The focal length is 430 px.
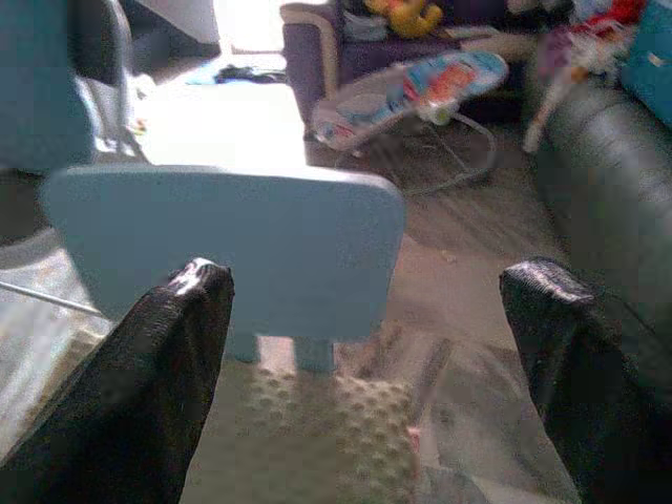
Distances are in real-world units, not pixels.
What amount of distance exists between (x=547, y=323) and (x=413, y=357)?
89.0 cm

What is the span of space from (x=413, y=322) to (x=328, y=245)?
66.5 centimetres

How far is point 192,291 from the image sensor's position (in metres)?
0.079

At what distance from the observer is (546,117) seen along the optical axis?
3.698 feet

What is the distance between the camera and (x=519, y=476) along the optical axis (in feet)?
2.508

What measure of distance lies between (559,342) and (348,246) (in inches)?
12.27

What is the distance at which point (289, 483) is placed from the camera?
1.254ft

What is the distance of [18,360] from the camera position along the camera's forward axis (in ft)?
3.198

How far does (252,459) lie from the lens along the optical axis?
15.67 inches

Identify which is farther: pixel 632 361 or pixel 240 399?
pixel 240 399

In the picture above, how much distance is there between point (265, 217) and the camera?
385mm

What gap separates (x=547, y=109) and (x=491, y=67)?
291 millimetres

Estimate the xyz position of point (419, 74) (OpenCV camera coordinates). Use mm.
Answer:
(284, -614, 1472)

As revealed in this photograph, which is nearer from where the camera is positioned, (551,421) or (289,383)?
(551,421)

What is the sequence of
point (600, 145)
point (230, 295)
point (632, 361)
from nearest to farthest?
point (632, 361)
point (230, 295)
point (600, 145)

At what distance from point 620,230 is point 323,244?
673 mm

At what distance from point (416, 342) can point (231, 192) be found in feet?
2.284

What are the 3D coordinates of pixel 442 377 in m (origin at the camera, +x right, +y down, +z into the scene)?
(0.221, 0.270, 0.899)

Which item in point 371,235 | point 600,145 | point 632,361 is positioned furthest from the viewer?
point 600,145

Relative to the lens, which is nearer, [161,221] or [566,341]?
[566,341]

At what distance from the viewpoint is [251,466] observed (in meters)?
0.393

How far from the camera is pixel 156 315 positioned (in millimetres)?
71

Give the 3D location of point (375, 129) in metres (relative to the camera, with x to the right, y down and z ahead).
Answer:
(0.112, -0.360, 1.266)
